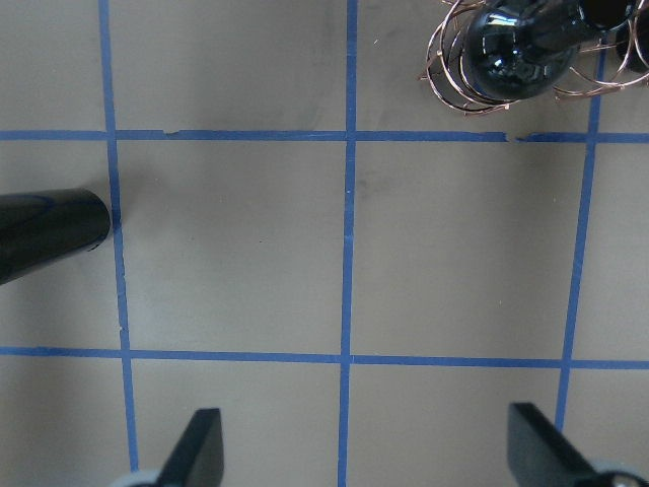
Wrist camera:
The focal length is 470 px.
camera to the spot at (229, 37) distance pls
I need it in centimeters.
Roughly 45.6 centimeters from the viewpoint.
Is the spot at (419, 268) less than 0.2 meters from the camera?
No
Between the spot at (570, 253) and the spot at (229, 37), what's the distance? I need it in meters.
Approximately 0.406 meters.
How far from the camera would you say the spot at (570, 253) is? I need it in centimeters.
48.4 centimeters, roughly.
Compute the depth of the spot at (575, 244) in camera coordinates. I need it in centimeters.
Its depth is about 48.2 centimeters.
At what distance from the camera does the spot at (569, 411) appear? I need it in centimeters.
It's about 51.8 centimeters away.
